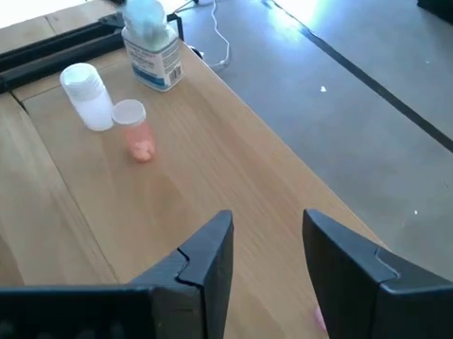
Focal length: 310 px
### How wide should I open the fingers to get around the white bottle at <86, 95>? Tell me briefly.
3.3 cm, roughly.

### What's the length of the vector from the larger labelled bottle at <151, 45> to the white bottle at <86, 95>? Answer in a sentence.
My estimate is 7.8 cm.

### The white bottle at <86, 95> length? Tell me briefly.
About 6.6 cm.

